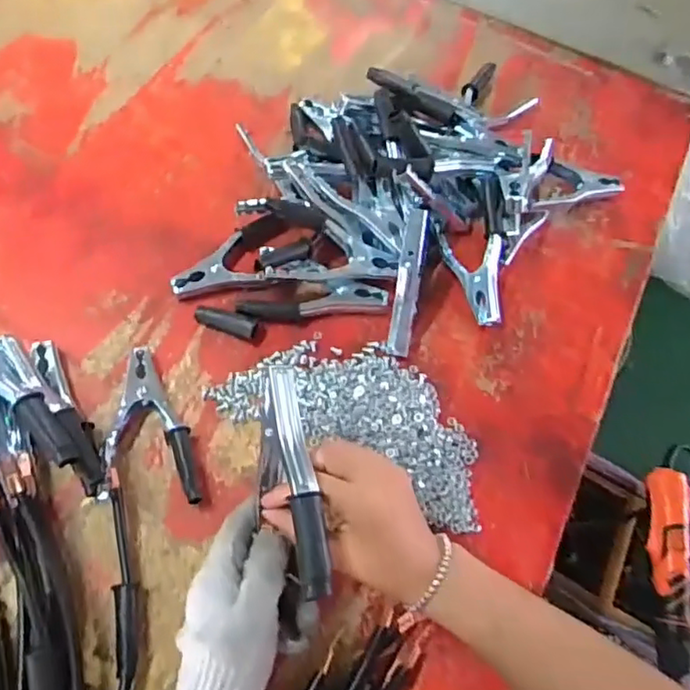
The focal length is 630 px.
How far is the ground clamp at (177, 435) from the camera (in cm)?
53.9
